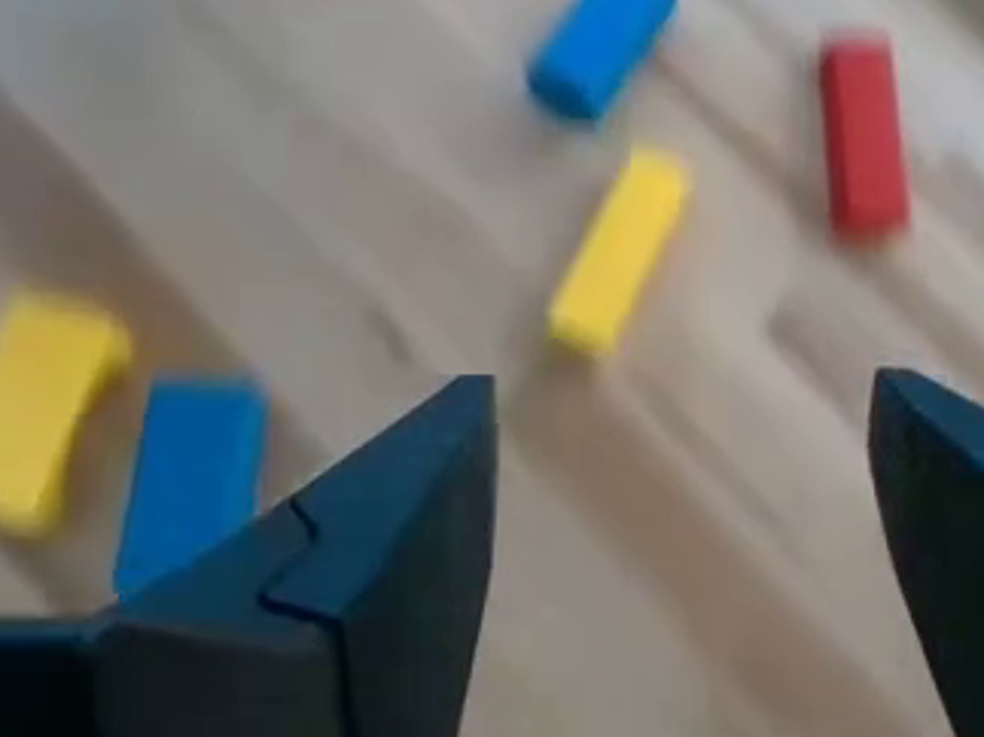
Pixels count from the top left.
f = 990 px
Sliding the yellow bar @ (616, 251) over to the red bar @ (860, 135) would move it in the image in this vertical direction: up.
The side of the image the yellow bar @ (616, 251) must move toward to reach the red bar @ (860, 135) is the right.
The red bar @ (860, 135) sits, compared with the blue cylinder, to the right in the photo.
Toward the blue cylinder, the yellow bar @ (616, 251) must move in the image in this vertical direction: up.
